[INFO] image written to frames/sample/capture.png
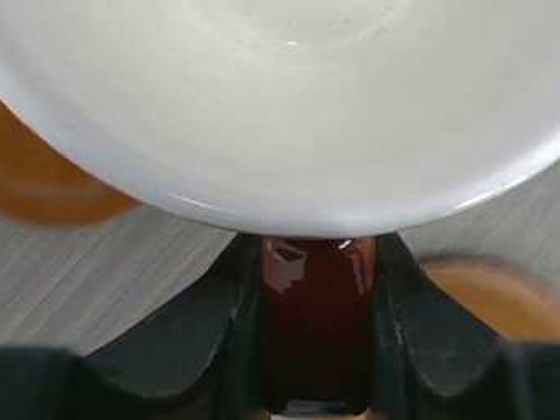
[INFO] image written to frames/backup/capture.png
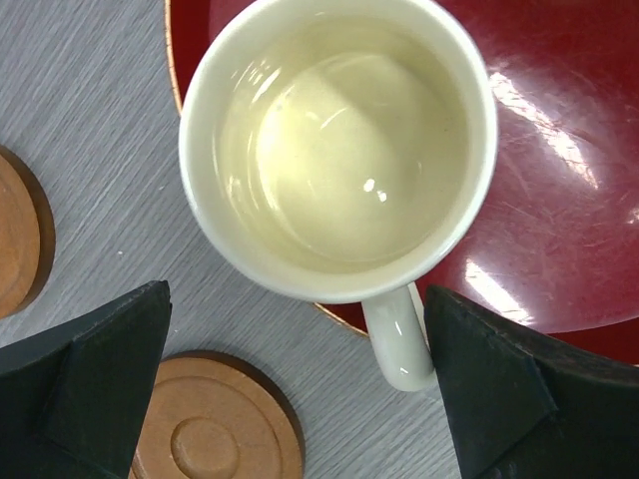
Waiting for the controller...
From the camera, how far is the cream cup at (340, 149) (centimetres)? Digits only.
14.1
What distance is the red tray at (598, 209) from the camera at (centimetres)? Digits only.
19.0
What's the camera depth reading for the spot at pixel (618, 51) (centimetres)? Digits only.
18.2
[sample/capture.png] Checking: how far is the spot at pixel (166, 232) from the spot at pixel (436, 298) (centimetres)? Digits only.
18.4
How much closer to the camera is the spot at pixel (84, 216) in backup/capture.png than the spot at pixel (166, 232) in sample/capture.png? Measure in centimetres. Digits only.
3.7
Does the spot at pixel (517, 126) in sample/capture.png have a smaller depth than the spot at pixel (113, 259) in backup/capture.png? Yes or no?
Yes
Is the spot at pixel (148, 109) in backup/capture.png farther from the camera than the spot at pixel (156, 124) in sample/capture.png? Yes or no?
Yes
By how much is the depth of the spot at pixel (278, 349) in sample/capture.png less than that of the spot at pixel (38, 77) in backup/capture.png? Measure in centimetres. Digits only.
11.7
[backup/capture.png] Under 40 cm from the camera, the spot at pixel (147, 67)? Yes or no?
Yes
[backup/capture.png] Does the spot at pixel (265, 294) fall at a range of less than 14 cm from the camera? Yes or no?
No
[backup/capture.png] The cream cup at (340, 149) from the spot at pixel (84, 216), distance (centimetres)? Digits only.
16.8
